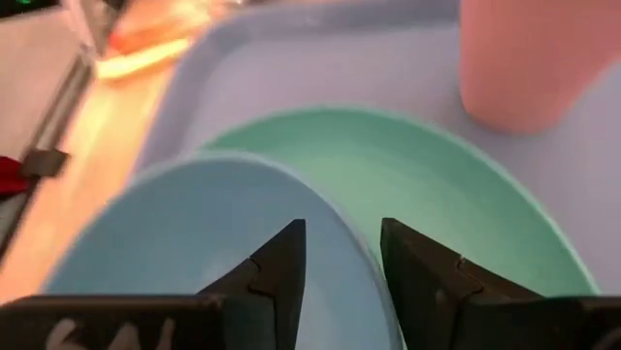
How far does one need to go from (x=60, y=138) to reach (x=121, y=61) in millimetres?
95

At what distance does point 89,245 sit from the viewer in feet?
0.432

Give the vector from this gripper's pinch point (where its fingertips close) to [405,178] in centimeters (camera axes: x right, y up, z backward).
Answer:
(4.4, 1.7, -7.4)

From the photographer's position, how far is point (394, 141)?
0.187m

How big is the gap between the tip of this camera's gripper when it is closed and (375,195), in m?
0.080

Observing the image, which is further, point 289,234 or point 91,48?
point 91,48

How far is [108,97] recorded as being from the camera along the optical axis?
0.303m

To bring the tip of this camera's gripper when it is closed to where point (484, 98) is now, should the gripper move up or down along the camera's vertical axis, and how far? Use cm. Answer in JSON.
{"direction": "up", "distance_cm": 6.0}

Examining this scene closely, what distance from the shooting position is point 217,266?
0.156 m

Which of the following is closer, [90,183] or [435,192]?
[435,192]

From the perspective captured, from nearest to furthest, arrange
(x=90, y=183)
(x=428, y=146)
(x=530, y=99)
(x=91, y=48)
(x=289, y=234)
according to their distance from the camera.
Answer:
1. (x=289, y=234)
2. (x=530, y=99)
3. (x=428, y=146)
4. (x=90, y=183)
5. (x=91, y=48)

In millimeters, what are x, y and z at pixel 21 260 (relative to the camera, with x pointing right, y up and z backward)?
(-236, -68, -253)

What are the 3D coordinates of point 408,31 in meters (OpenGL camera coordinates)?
(0.070, 0.105, -0.226)

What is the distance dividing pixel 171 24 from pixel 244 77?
0.408ft

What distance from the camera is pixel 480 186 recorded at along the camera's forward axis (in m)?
0.164

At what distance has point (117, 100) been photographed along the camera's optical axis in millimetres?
297

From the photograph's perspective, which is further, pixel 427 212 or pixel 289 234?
pixel 427 212

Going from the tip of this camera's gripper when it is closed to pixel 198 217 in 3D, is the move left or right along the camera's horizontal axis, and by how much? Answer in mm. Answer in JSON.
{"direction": "left", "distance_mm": 64}

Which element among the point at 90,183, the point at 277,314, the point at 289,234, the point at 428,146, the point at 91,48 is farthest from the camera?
the point at 91,48

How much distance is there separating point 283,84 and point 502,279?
0.207m

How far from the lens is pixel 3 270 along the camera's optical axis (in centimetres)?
25.4

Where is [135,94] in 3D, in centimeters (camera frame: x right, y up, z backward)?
(-16.6, 7.7, -29.2)

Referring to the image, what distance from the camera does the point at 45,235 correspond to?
25.6 centimetres

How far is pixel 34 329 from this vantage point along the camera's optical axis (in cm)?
3.6

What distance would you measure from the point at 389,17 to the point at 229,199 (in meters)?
0.180

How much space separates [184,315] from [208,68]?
26.3 cm

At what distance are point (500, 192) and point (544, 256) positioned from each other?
35mm
